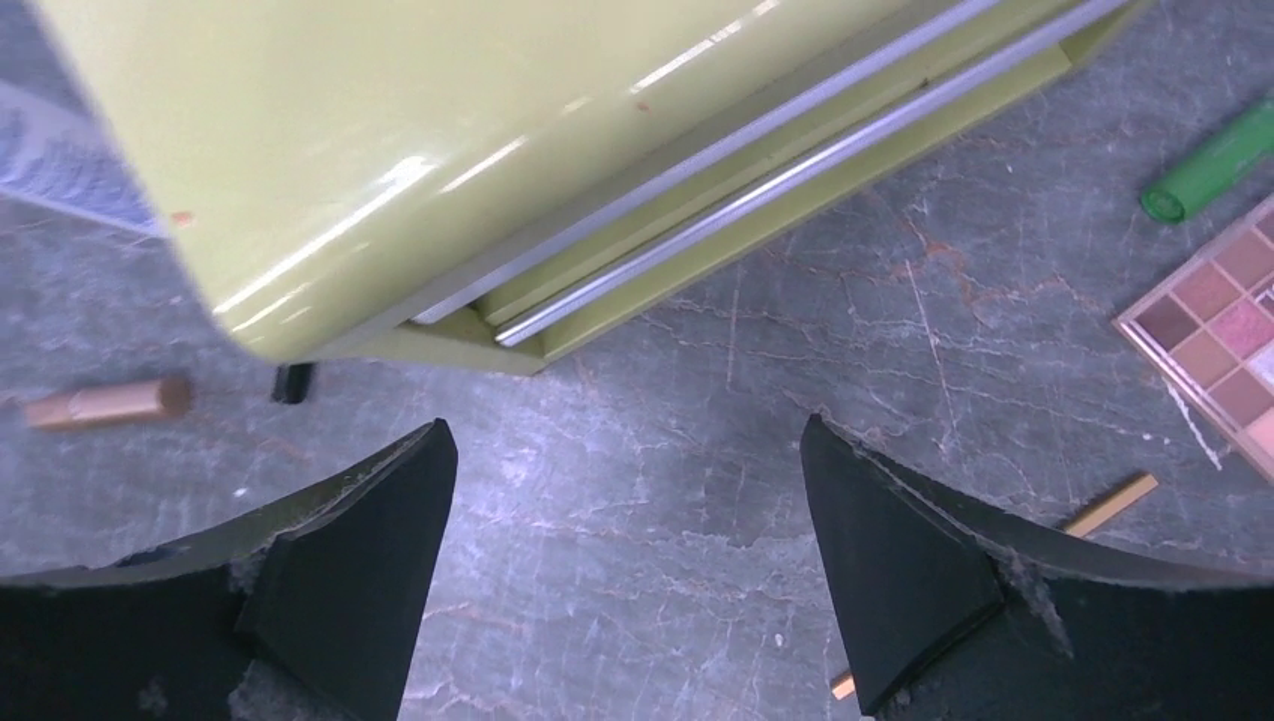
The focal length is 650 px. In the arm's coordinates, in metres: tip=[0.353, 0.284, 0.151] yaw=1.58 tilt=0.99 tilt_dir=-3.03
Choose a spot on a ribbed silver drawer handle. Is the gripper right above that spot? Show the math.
Ribbed silver drawer handle: pixel (851, 141)
Where the gripper would land: (679, 430)
Offset right in the image ~ 0.063 m
Offset up in the image ~ 0.095 m
Image right, in the arm's axes = (cos(yaw), sin(yaw)) = (cos(1.58), sin(1.58)) = (-0.009, 1.000)
Image up, in the arm's axes = (-sin(yaw), cos(yaw)) = (-1.000, -0.009)
Move = offset right * image right + offset up * image up = 0.063 * (-0.009, 1.000) + 0.095 * (-1.000, -0.009) = (-0.096, 0.062) m
New position = tip + move = (0.353, 0.284) + (-0.096, 0.062) = (0.257, 0.346) m
Length of the move = sqrt((-0.096)**2 + 0.062**2) = 0.114 m
Lined up (within 0.02 m)? 0.114 >= 0.02, so no
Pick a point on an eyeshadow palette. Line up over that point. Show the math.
Eyeshadow palette: pixel (1201, 322)
Where the gripper would land: (679, 430)
Offset right in the image ~ 0.206 m
Offset up in the image ~ 0.043 m
Image right, in the arm's axes = (cos(yaw), sin(yaw)) = (cos(1.58), sin(1.58)) = (-0.009, 1.000)
Image up, in the arm's axes = (-sin(yaw), cos(yaw)) = (-1.000, -0.009)
Move = offset right * image right + offset up * image up = 0.206 * (-0.009, 1.000) + 0.043 * (-1.000, -0.009) = (-0.045, 0.206) m
New position = tip + move = (0.353, 0.284) + (-0.045, 0.206) = (0.308, 0.490) m
Length of the move = sqrt((-0.045)**2 + 0.206**2) = 0.211 m
Lined up before moving (within 0.02 m)? 0.211 >= 0.02, so no
